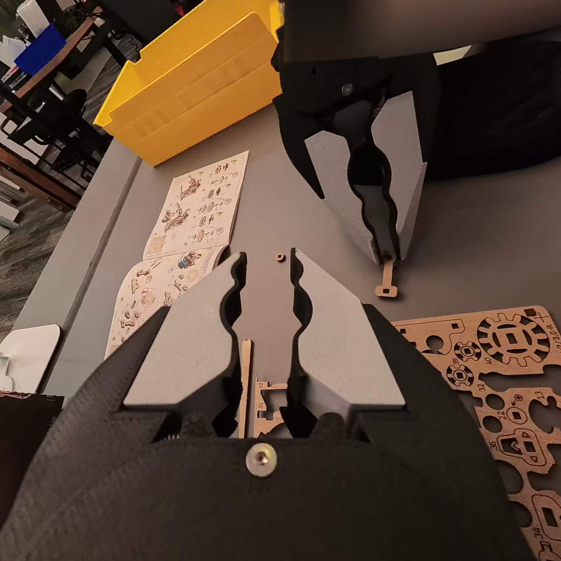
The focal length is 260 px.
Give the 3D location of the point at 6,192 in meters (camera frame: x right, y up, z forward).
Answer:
(-3.717, 1.193, 3.386)

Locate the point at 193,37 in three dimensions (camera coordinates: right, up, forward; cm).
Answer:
(-15.5, 43.3, 45.4)

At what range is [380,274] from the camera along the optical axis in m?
0.20

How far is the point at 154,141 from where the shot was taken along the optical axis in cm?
41.5

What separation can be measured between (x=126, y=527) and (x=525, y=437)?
17.5 centimetres

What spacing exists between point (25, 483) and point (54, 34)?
2.56 metres

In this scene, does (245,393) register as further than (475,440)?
Yes

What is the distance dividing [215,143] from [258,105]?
3.32 inches

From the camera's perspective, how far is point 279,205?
0.28m

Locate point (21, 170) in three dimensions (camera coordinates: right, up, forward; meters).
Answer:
(-1.837, 0.779, 1.770)

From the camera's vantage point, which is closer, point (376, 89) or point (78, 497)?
point (78, 497)

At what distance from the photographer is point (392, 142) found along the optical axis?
162 millimetres

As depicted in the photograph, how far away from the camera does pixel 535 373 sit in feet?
0.47

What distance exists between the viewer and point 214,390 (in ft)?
0.23

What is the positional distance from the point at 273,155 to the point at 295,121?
0.546 feet

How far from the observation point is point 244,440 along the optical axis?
0.176 feet

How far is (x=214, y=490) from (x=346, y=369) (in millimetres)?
42

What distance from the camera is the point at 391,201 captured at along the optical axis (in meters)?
0.18

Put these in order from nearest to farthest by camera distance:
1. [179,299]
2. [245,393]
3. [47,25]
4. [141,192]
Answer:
[179,299], [245,393], [141,192], [47,25]

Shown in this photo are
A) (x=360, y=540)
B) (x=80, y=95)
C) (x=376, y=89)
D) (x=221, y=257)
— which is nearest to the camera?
(x=360, y=540)

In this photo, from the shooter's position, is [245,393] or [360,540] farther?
[245,393]

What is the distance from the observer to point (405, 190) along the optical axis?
169 mm

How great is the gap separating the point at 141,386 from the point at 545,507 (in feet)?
0.59
